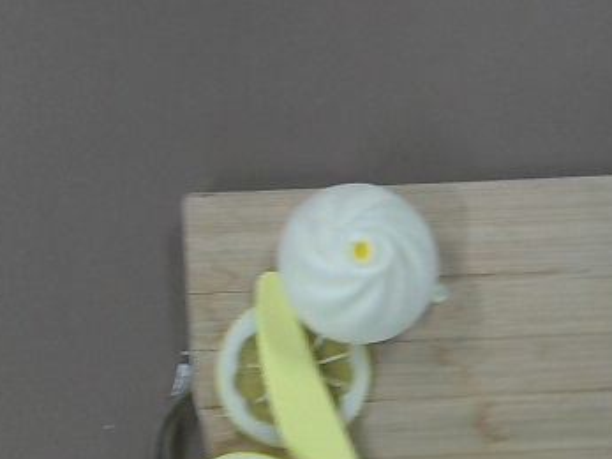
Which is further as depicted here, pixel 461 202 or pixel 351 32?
pixel 351 32

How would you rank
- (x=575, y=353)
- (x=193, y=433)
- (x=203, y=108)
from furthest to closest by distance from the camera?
(x=203, y=108) > (x=193, y=433) > (x=575, y=353)

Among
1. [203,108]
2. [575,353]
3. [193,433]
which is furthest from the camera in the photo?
[203,108]

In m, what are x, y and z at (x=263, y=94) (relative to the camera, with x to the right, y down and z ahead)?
(-0.017, -0.057, 0.357)

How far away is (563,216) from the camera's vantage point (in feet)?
1.06

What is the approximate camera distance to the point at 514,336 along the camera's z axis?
31.5 centimetres

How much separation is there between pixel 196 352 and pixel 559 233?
152 mm

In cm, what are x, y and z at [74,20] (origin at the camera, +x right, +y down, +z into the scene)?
(-9.8, -8.8, 37.1)

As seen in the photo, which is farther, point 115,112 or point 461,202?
point 115,112

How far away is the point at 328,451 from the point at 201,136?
14.3 cm

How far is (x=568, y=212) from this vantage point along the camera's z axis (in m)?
0.32

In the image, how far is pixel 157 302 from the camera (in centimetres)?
34.4

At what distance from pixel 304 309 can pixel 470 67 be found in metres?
0.13

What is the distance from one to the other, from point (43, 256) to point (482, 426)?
193 millimetres

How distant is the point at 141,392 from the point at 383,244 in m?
0.12

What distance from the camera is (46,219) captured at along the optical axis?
35.5 cm

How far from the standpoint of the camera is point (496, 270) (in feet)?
1.05

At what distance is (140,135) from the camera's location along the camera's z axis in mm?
359

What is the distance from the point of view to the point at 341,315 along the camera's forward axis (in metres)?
0.29

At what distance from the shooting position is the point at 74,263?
351mm

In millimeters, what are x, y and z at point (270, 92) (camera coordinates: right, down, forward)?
(-14, -57, 357)

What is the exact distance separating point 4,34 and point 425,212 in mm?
196
